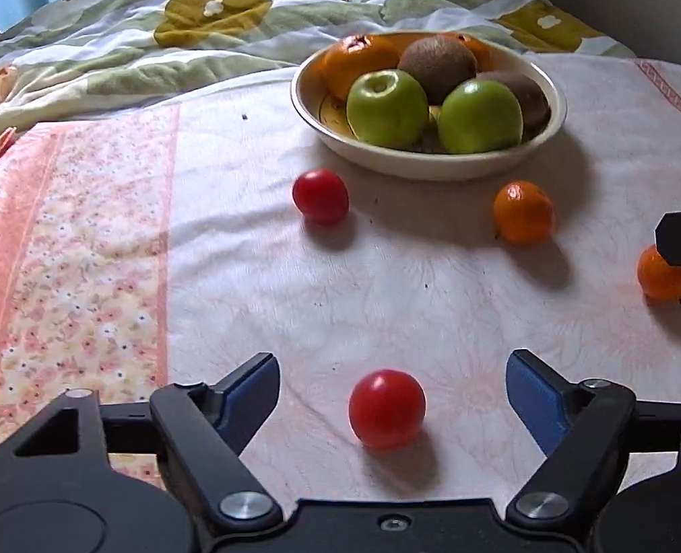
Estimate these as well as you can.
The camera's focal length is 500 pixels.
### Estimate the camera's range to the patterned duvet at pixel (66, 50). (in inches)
About 35.6 inches.

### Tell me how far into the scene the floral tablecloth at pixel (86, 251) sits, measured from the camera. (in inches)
The camera is 11.6 inches from the floral tablecloth at pixel (86, 251).

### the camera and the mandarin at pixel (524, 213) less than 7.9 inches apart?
No.

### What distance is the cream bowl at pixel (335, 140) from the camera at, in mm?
Its depth is about 301 millimeters.

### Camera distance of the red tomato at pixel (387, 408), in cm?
The depth is 19.9 centimeters.

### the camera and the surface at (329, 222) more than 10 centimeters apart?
Yes.

